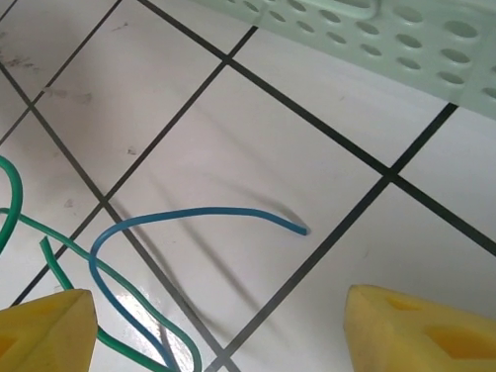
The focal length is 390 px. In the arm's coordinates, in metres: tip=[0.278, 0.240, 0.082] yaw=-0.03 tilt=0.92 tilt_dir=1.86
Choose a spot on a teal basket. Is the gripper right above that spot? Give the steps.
Teal basket: at (421, 4)
Going straight down, the gripper lands at: (288, 314)
Gap right in the image ≈ 0.058 m
Gap up in the image ≈ 0.075 m
Image right, in the arm's axes = (cos(yaw), sin(yaw)) = (cos(-0.03), sin(-0.03)) = (1.000, -0.030)
Image up, in the arm's axes = (-sin(yaw), cos(yaw)) = (0.030, 1.000)
Move = gap right × image right + gap up × image up = 0.058 × (1.000, -0.030) + 0.075 × (0.030, 1.000) = (0.060, 0.073) m
New position = tip + move = (0.278, 0.240) + (0.060, 0.073) = (0.338, 0.313) m
Distance to move = √(0.060² + 0.073²) = 0.094 m
Lined up (within 0.02 m)? 0.094 ≥ 0.02, so no
